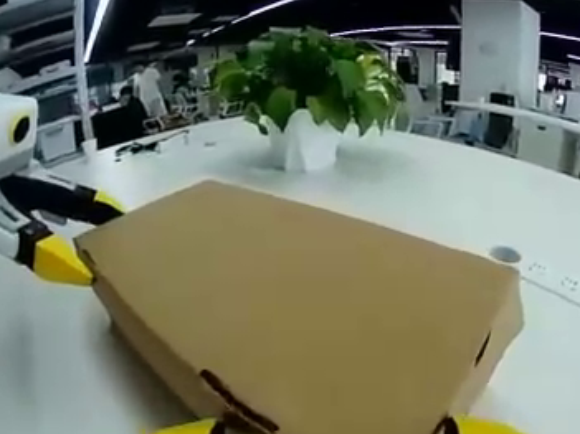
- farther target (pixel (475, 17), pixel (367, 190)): pixel (475, 17)
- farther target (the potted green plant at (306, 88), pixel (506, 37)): pixel (506, 37)
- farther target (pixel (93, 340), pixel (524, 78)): pixel (524, 78)
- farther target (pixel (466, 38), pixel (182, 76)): pixel (182, 76)
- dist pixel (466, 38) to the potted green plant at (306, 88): 5.27 meters
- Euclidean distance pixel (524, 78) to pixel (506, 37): 0.68 meters
